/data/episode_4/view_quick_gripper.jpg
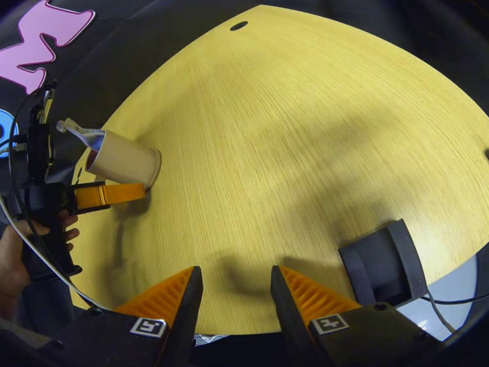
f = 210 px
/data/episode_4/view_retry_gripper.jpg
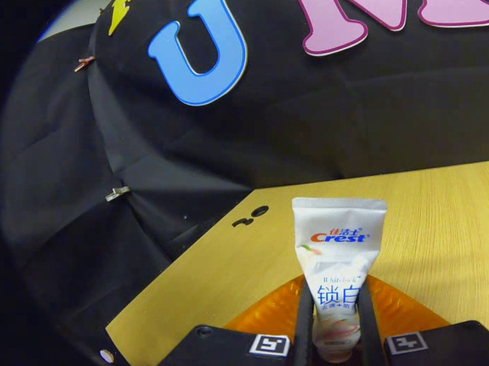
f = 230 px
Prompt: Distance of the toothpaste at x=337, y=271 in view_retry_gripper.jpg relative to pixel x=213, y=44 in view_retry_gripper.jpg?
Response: 540 millimeters.

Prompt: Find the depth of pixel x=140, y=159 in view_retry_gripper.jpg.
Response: 778 millimeters.

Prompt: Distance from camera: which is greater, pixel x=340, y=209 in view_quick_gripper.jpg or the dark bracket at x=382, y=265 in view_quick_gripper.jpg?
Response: Pixel x=340, y=209 in view_quick_gripper.jpg.

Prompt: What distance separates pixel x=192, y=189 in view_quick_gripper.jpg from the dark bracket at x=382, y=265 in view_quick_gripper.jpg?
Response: 236 millimeters.

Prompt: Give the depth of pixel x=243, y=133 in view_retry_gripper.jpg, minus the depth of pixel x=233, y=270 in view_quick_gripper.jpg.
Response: 379 millimeters.

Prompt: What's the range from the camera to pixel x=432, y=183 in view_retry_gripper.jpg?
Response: 322 millimeters.

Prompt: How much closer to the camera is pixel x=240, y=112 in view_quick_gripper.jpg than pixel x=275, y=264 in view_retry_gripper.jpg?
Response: 110 millimeters.

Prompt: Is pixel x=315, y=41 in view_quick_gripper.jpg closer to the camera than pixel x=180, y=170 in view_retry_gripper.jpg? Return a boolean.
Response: True

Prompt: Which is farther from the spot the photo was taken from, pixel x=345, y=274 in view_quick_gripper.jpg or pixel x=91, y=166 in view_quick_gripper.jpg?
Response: Pixel x=91, y=166 in view_quick_gripper.jpg.

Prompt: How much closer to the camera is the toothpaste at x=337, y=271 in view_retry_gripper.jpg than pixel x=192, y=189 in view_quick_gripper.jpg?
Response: 159 millimeters.

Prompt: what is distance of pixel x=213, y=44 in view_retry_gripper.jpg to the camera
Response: 434 millimeters.

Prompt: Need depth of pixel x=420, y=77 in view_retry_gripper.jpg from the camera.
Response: 261 millimeters.

